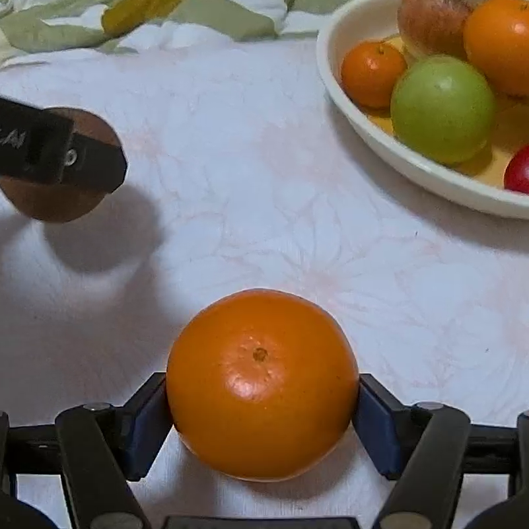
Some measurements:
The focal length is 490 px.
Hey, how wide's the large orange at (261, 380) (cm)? I'd say 4.9 centimeters.
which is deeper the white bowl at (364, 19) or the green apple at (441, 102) The white bowl, I'd say.
